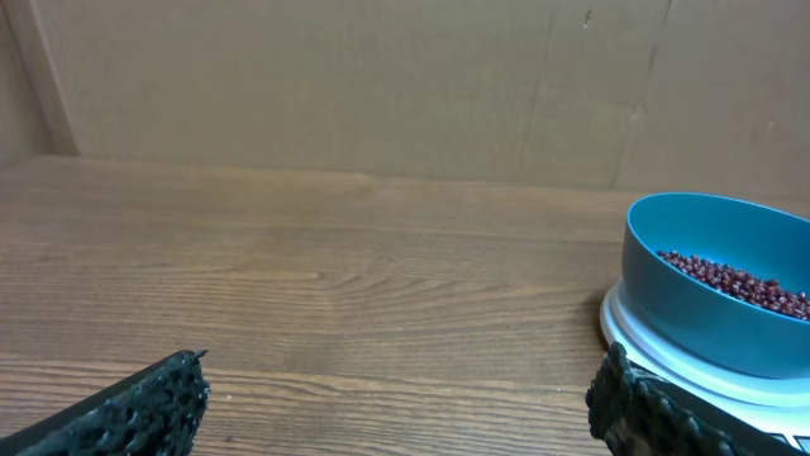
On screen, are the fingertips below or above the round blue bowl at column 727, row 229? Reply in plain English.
The fingertips appear below the round blue bowl at column 727, row 229 in the photo.
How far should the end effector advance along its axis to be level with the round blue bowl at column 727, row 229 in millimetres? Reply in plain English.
248 mm.
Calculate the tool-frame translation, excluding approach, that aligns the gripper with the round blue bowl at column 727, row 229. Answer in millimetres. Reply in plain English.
You'd move 279 mm right and 84 mm down.
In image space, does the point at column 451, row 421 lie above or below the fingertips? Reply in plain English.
The point at column 451, row 421 appears below the fingertips in the frame.
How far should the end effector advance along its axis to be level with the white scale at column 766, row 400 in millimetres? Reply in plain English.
117 mm.
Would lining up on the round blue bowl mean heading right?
Yep.
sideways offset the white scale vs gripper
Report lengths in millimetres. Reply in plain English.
Close to 232 mm right.
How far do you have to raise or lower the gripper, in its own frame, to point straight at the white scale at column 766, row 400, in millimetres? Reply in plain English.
The gripper should go 142 mm down.
